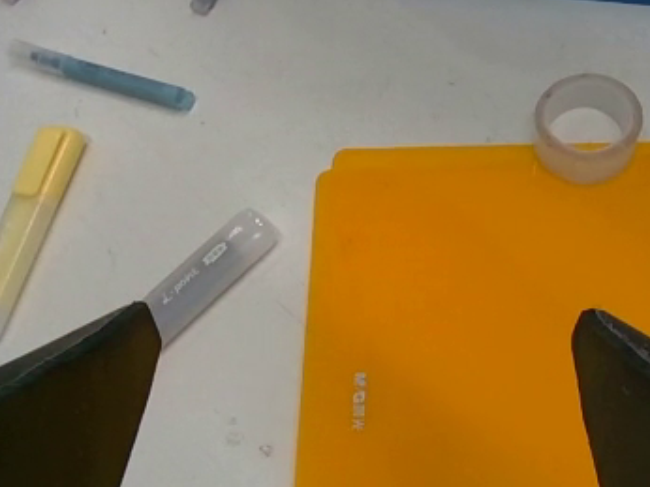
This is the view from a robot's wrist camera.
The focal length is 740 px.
Counting pixel columns from the left edge, does the tape roll come after the middle column? -> yes
If I poke the tape roll on its right side, will it slide toward the centre of the photo? -> yes
